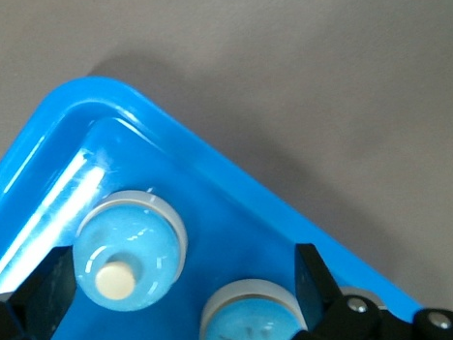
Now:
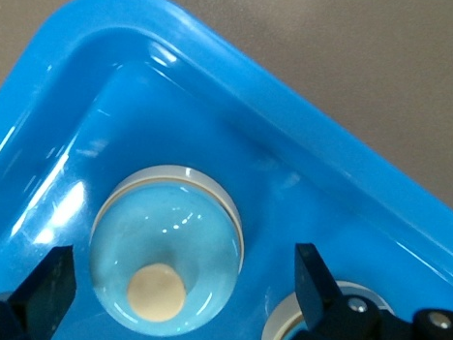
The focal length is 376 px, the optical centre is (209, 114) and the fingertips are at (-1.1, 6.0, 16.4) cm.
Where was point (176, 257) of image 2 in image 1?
[132, 257]
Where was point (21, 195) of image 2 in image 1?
[32, 204]
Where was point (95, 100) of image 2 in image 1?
[83, 142]
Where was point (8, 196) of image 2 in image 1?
[24, 204]
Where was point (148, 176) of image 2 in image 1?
[119, 199]
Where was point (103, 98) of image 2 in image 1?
[89, 141]
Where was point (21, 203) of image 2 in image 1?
[30, 213]
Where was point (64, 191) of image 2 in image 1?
[59, 206]
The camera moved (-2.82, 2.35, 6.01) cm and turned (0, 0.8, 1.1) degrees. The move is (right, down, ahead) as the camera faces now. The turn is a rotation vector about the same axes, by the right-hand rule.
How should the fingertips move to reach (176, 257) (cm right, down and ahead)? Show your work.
Same point in image 1: (132, 257)
Lens distortion: small
With the camera's turn undone = (132, 257) rotated by (0, -0.8, -1.1) degrees = (129, 259)
Parallax in x = 129 - 176 = -47 px
Pixels from centre = 129 - 209 = -80 px
Depth = (focal length × move right - pixels from centre × move ahead) / parallax = (376 × (-2.82) - (-80) × 6.01) / (-47) = (-1060.32 - (-480.8)) / (-47) = -579.52 / (-47) = 12.3 cm
Right of the camera = (x - centre x) × depth / focal length = (176 - 209) × 12.3 / 376 = -1.1 cm
Down from the camera = (y - centre y) × depth / focal length = (257 - 114) × 12.3 / 376 = 4.7 cm
From the fingertips = (right, down, depth) - fingertips = (-1.1, 4.7, 12.3) - (-1.1, 6.0, 16.4) = (0.0, -1.3, -4.1) cm
If I closed now, would that point be between the fingertips? maybe
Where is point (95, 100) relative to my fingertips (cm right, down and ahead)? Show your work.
Same point in image 1: (83, 142)
Lens distortion: small
With the camera's turn undone = (83, 142) rotated by (0, -0.8, -1.1) degrees = (78, 145)
Parallax in y = 145 - 100 = 45 px
Pixels from centre = 145 - 114 = 31 px
Depth = (focal length × move down - pixels from centre × move ahead) / parallax = (376 × 2.35 - 31 × 6.01) / 45 = (883.6 - 186.31) / 45 = 697.29 / 45 = 15.5 cm
Right of the camera = (x - centre x) × depth / focal length = (95 - 209) × 15.5 / 376 = -4.7 cm
Down from the camera = (y - centre y) × depth / focal length = (100 - 114) × 15.5 / 376 = -0.6 cm
From the fingertips = (right, down, depth) - fingertips = (-4.7, -0.6, 15.5) - (-1.1, 6.0, 16.4) = (-3.6, -6.6, -0.9) cm
If I closed now, would that point be between the fingertips? no
